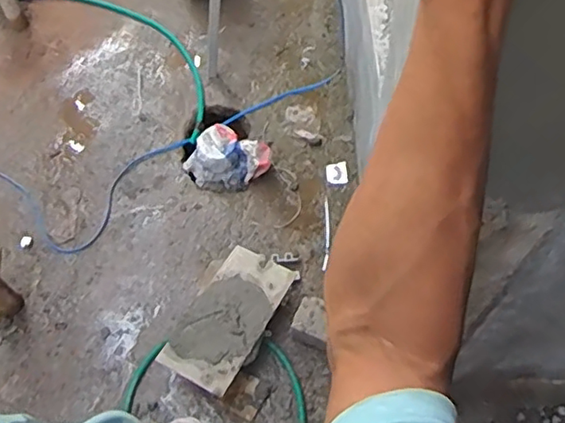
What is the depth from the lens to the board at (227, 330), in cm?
153.4
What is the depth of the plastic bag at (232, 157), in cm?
183.9
